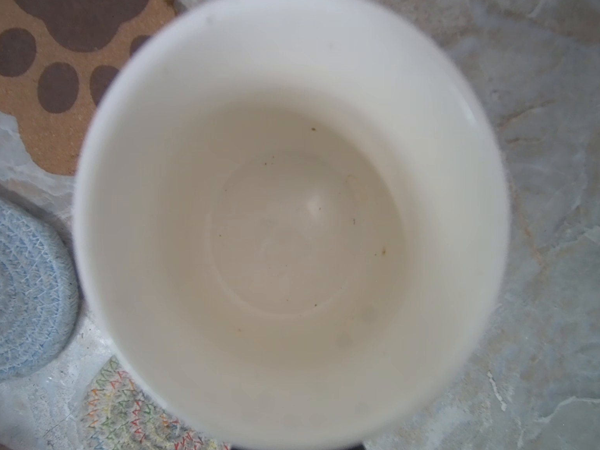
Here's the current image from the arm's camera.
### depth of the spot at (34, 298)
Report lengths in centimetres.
Close to 14 cm.

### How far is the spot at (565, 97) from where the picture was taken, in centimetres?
15 cm, roughly.

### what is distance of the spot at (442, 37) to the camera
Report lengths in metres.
Around 0.15 m.

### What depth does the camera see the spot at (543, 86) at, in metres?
0.15 m or so.

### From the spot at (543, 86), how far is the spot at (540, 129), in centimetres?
2 cm

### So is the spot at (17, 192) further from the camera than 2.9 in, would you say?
Yes

